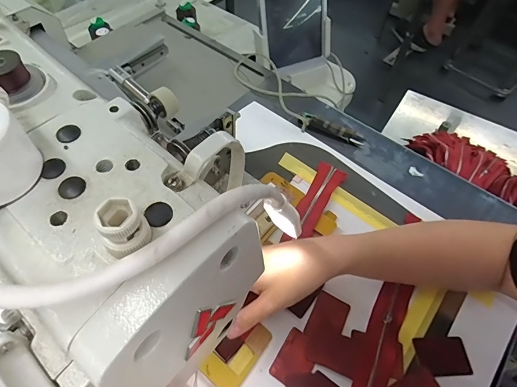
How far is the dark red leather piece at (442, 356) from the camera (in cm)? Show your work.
Opposite edges: (413, 339), (472, 374)
Actual size ≈ 7.0 cm
Size in the image = √((472 - 413)² + (374 - 339)²) = 69 px
Focal length ≈ 350 px
Depth = focal length · actual size / size in the image = 350 · 7.0 / 69 = 35.5 cm
